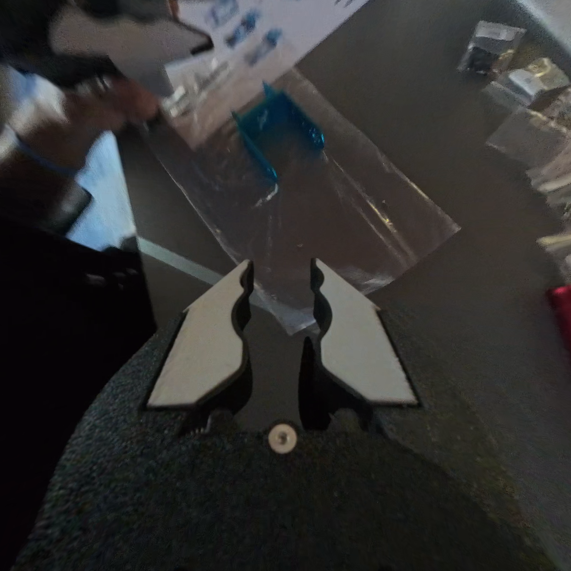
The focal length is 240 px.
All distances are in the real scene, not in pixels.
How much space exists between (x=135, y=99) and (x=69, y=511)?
0.986 ft

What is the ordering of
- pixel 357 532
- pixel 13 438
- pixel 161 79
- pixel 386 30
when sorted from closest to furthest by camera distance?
1. pixel 357 532
2. pixel 13 438
3. pixel 161 79
4. pixel 386 30

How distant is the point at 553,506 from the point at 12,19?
477 mm

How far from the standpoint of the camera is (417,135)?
22.5 cm

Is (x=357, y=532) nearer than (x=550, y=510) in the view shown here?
Yes

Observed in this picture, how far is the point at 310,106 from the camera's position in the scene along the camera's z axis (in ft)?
0.815

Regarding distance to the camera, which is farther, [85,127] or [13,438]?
[85,127]

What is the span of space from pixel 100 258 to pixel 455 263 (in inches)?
13.07

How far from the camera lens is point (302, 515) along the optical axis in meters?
0.041

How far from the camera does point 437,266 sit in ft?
0.664

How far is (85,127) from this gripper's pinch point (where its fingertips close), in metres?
0.287

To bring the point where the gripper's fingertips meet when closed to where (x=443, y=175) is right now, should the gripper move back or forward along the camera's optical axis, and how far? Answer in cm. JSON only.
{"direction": "forward", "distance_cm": 6.3}

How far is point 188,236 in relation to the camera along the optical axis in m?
0.245

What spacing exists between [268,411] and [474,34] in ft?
1.314

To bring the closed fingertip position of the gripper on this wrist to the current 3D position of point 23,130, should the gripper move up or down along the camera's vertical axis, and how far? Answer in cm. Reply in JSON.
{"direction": "up", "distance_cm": 15.3}

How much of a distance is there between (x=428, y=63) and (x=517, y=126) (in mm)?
105

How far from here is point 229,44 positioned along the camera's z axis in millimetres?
278

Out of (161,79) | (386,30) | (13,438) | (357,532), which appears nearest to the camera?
(357,532)

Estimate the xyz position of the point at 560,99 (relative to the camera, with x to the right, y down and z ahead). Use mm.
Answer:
(237, -161, 207)

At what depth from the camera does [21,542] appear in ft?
0.474

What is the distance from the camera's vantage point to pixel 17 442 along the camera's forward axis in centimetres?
15.1

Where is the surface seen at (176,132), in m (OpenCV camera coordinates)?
(-0.122, -0.171, 0.268)

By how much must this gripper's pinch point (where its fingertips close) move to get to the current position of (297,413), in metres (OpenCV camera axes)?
(0.011, 0.121, 0.047)

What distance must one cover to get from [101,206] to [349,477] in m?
1.618

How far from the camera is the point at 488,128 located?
216 millimetres

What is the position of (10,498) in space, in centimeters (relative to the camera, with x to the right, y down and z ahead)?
(-16.5, 12.8, 14.4)

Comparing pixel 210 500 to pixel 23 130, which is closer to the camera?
pixel 210 500
